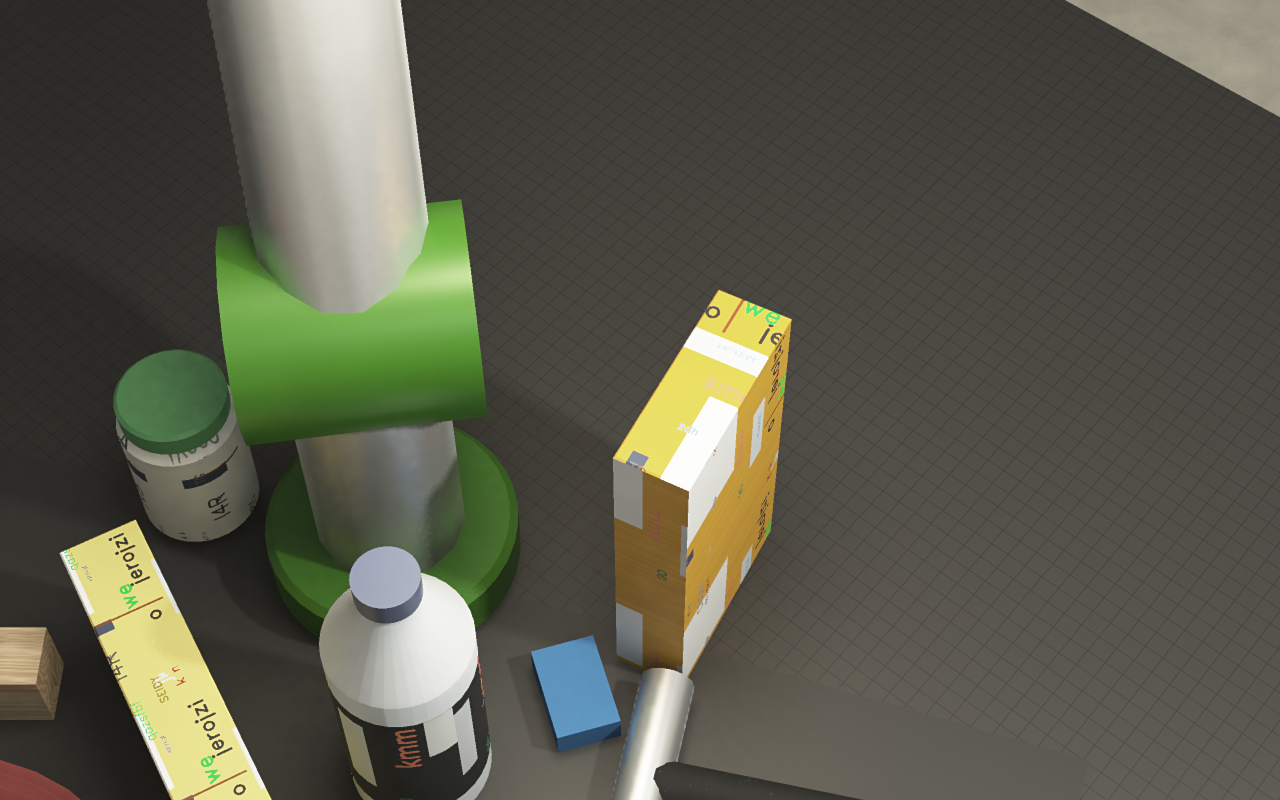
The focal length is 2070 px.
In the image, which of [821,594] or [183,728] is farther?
[821,594]

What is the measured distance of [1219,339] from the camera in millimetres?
1162

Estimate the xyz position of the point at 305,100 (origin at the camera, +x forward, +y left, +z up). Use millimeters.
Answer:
(807, 130, 117)

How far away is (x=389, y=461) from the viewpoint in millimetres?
948

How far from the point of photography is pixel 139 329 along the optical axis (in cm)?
116.6

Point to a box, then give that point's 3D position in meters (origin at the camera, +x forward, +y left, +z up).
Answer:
[698, 484], at (0.896, -0.025, -0.037)

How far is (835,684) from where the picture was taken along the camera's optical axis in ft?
3.407

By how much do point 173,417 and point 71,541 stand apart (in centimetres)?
12.1

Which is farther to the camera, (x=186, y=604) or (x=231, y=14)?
(x=186, y=604)

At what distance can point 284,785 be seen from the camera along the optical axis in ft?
3.302

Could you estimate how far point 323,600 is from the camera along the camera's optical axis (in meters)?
1.025

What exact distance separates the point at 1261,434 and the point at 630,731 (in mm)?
390

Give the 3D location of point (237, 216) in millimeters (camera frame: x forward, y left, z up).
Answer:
(1213, 235, 107)

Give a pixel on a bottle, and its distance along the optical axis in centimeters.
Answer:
(406, 682), 88.9 centimeters

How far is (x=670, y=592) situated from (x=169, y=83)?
51.8 cm

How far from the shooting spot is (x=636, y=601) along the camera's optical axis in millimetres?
987

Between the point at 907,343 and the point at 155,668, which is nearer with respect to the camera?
the point at 155,668

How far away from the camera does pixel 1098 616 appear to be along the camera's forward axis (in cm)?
106.1

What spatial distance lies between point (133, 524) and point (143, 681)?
8.4 cm
